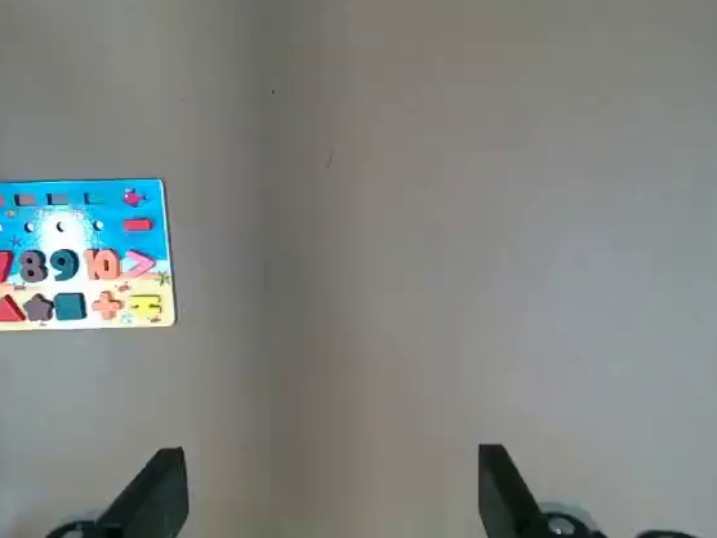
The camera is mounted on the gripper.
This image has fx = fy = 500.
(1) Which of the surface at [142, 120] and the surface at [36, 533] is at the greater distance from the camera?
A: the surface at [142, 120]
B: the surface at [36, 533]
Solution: B
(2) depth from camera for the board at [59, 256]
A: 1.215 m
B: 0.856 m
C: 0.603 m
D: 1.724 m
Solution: C
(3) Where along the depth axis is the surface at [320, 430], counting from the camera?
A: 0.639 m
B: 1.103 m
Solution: A
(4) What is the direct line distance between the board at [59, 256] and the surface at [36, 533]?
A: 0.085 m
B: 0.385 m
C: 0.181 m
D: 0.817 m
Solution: B
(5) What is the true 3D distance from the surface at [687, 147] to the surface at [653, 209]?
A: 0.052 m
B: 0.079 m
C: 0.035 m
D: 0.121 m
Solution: B
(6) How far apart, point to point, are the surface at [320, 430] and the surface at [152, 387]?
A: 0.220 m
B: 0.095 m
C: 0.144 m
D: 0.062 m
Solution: A
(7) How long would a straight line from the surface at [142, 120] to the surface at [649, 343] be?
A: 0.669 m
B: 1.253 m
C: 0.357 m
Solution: A
